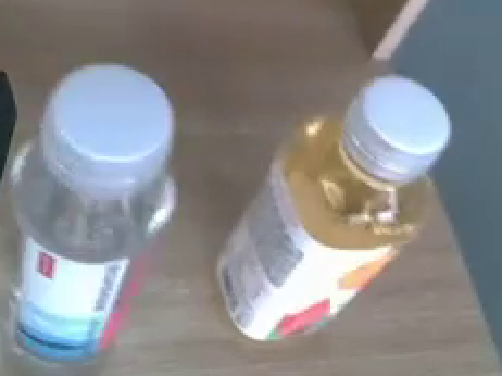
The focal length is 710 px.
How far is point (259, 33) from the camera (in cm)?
54.2
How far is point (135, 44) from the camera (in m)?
0.498
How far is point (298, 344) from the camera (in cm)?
40.8
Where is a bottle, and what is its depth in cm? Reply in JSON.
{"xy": [337, 209], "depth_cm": 29.7}
